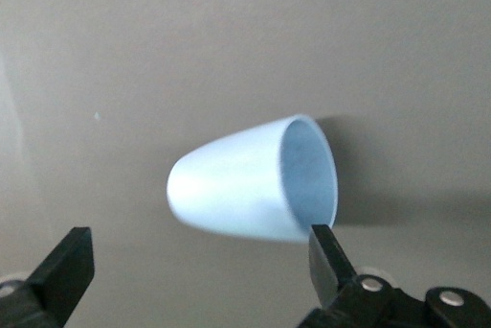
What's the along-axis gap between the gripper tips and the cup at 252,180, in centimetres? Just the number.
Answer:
5.0
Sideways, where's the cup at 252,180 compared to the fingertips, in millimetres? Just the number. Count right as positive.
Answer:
25
